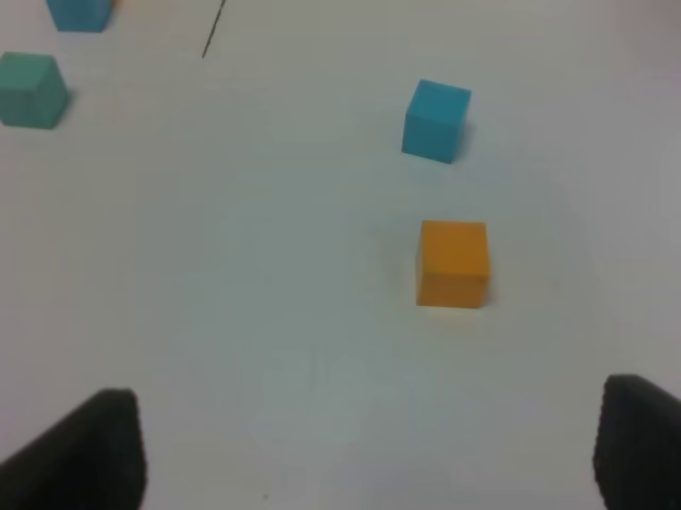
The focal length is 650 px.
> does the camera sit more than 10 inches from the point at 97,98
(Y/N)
Y
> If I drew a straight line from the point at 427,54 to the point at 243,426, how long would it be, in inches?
roughly 14.7 inches
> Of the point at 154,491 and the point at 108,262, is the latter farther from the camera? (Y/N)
Y
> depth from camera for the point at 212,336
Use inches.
roughly 15.9 inches
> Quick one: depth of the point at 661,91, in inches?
roughly 21.9 inches
